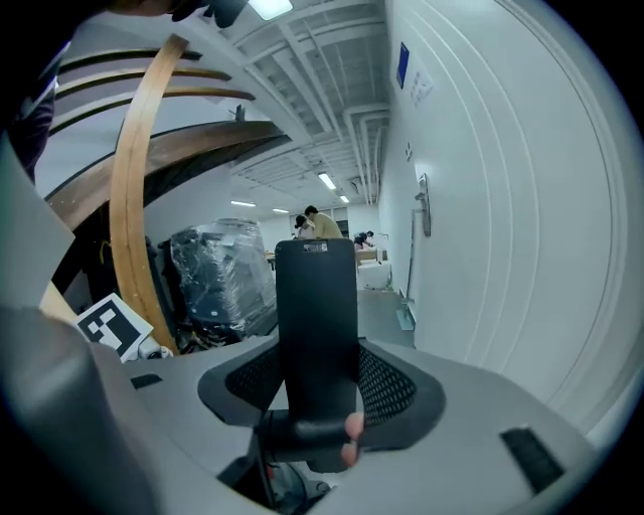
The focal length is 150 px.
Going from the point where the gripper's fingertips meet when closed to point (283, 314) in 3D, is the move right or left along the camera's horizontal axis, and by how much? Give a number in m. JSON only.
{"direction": "left", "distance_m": 0.020}

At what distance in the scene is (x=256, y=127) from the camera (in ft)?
3.948

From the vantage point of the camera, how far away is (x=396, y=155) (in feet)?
4.518

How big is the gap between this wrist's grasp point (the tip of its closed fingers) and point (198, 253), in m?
1.157

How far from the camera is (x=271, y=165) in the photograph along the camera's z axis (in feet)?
9.585

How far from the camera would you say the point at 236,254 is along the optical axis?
1055mm

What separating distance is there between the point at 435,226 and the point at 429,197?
165mm

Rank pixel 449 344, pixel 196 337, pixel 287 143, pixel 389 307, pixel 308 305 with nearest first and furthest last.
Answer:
pixel 308 305
pixel 449 344
pixel 196 337
pixel 389 307
pixel 287 143

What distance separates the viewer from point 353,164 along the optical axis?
10.735ft

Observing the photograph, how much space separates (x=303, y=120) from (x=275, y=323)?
105.60 inches

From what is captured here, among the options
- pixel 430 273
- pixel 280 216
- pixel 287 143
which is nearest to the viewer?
pixel 430 273

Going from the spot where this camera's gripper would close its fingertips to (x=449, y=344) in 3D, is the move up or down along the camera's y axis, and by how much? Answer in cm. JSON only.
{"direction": "down", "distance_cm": 29.5}

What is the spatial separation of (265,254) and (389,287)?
8.222 ft

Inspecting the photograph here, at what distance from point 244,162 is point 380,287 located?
3.583m

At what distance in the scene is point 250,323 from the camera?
3.679ft

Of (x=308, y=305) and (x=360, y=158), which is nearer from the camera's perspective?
(x=308, y=305)

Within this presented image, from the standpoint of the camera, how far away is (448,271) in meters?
0.547

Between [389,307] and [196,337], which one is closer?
[196,337]

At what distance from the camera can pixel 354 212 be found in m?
4.720

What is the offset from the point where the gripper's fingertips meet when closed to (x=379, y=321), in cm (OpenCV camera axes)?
(59.4, 57.1, 136.3)

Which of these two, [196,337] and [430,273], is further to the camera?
[196,337]

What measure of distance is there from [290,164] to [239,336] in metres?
3.337

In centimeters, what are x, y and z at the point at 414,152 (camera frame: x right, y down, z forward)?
(56.9, -68.4, 75.1)

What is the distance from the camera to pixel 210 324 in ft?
3.375

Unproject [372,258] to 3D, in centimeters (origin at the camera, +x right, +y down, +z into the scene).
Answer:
(133.6, -9.0, 399.3)

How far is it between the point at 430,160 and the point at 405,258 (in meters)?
1.189

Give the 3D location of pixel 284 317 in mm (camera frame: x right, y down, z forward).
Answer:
(-26, 37, 97)
